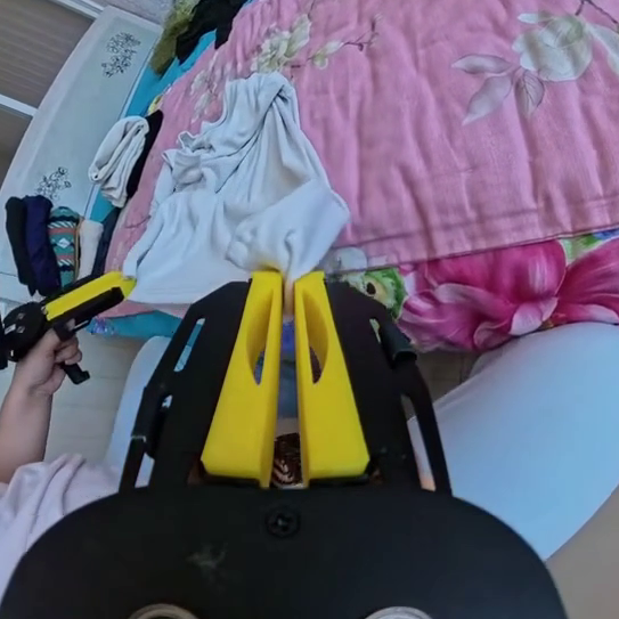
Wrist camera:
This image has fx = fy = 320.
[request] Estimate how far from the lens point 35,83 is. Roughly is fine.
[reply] It's about 116 centimetres away.
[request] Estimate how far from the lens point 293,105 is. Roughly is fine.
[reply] It's about 41 centimetres away.
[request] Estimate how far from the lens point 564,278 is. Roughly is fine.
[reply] It's about 22 centimetres away.
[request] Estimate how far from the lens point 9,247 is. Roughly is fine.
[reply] It's about 110 centimetres away.
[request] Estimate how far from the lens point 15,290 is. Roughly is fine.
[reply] It's about 112 centimetres away.
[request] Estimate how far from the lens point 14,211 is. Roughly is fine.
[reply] It's about 78 centimetres away.
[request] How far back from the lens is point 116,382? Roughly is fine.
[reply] It's about 159 centimetres away.
